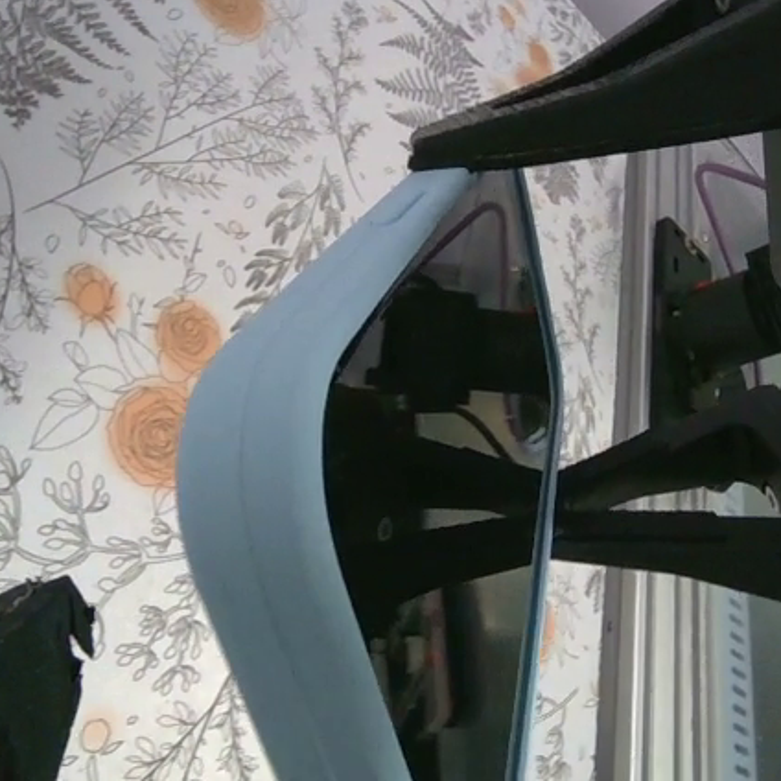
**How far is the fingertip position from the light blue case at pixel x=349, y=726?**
1.8 centimetres

